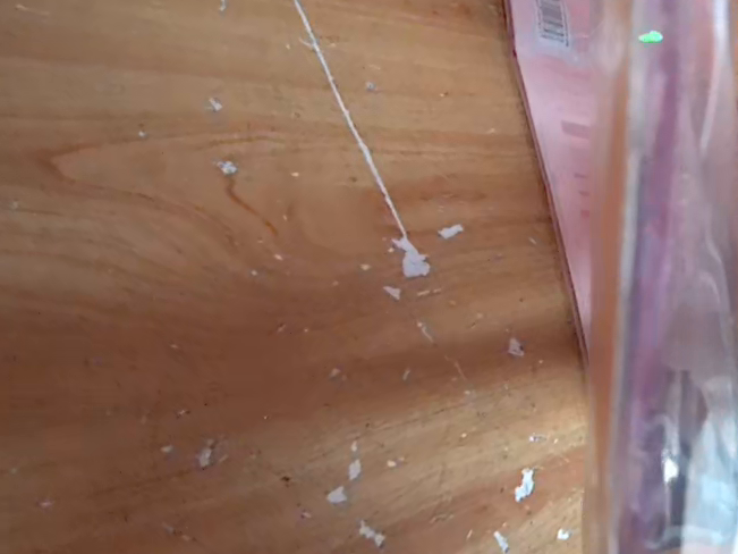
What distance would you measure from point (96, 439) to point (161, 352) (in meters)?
0.024

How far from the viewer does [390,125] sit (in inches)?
10.82

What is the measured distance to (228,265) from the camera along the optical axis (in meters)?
0.228

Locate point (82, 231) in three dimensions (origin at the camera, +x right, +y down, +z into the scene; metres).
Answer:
(-0.062, -0.009, 0.215)

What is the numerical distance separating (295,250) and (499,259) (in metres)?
0.073

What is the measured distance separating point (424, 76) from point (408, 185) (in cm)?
4.7

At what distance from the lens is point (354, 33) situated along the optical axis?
284mm

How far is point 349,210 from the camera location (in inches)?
9.94

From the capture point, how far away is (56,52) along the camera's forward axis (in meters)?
0.231

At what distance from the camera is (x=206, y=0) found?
0.260 metres

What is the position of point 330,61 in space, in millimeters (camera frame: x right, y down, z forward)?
(-8, -66, 273)

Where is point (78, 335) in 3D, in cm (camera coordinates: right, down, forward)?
(-6.0, 1.3, 20.4)

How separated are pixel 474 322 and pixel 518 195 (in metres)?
0.059

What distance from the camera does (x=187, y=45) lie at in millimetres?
250

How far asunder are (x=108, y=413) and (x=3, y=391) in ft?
0.062

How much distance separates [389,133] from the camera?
0.273 metres

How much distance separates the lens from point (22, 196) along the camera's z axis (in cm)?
21.2
